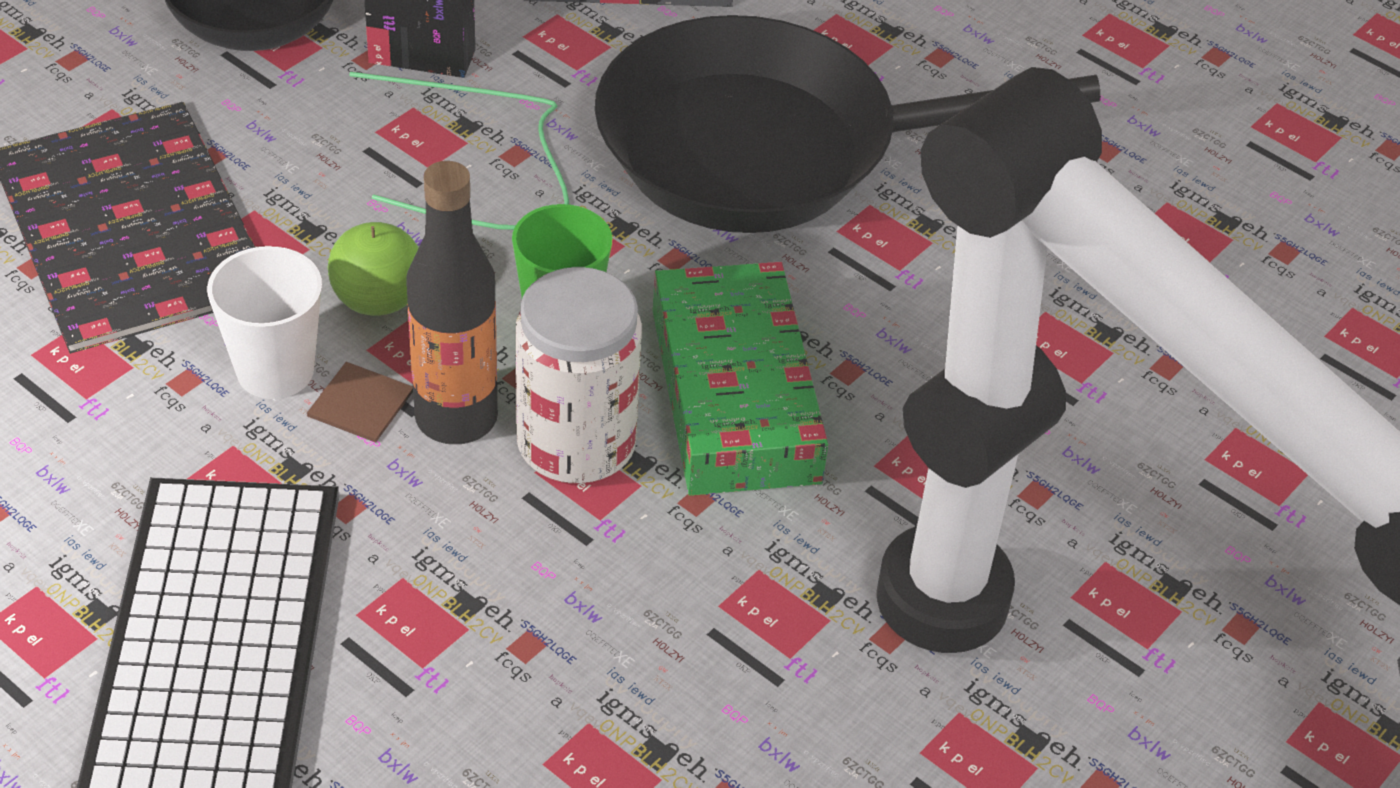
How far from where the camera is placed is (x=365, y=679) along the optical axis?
1.471 metres

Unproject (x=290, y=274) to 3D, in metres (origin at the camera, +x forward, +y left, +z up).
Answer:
(1.619, 0.294, 0.086)

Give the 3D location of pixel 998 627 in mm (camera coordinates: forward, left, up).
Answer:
(1510, -200, -156)

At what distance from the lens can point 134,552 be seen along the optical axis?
1.512 m

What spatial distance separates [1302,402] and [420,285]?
1.908 ft

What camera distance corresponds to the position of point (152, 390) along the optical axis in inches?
64.13

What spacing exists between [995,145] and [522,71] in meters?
0.761

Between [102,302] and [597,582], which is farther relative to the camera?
[102,302]

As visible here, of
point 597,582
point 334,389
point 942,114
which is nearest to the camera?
point 597,582

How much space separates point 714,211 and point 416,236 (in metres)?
0.233

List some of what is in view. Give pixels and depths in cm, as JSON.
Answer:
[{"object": "tile", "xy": [360, 401], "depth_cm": 162.7}, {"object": "pan", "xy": [754, 120], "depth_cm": 185.8}]

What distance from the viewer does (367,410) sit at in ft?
5.319

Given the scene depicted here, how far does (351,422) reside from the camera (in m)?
1.613

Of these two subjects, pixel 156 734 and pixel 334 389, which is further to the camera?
pixel 334 389

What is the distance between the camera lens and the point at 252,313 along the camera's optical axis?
1.638m

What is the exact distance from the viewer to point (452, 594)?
152.1 cm

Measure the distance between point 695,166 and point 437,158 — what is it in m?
0.208

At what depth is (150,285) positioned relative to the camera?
1.686 metres
